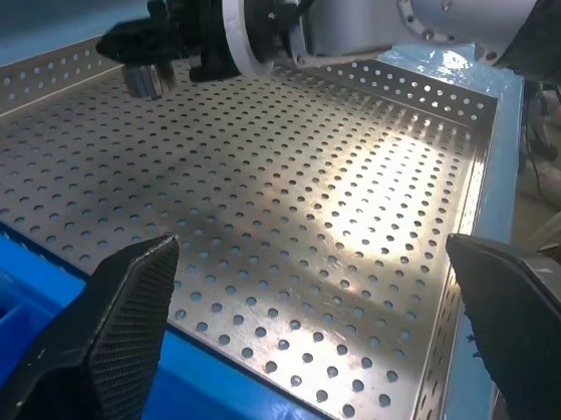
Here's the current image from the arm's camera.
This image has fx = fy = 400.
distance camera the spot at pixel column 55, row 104 38.7 cm
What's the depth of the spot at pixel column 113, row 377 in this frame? 6.6 cm
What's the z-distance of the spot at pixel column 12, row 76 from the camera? 35.3 cm
